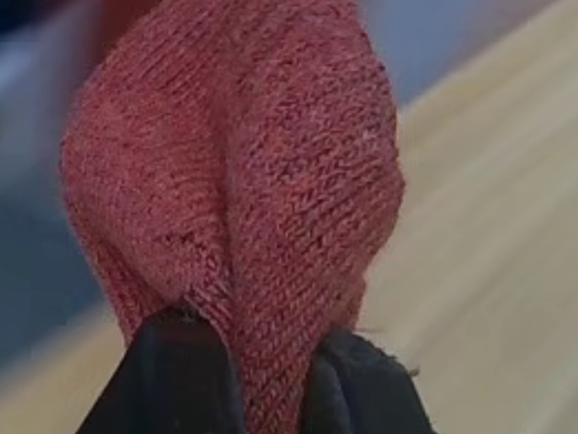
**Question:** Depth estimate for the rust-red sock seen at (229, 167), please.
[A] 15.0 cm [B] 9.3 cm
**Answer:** B

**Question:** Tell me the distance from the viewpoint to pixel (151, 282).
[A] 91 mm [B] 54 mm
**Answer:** A

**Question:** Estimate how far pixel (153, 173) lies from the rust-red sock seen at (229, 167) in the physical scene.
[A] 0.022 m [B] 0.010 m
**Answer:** B

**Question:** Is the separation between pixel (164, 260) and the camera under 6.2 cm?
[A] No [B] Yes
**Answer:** A

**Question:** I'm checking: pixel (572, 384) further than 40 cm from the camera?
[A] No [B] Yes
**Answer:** A

